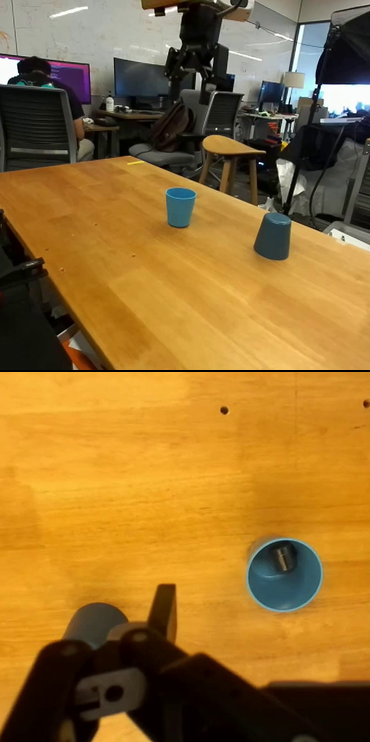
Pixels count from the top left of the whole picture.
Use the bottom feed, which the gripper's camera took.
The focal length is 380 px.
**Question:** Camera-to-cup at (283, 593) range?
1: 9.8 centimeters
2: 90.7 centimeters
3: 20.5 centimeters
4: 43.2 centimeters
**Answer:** 4

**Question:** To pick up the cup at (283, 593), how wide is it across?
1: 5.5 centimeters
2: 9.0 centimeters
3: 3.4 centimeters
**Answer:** 2

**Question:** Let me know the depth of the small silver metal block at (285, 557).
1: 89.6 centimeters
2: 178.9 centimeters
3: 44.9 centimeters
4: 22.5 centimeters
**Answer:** 3

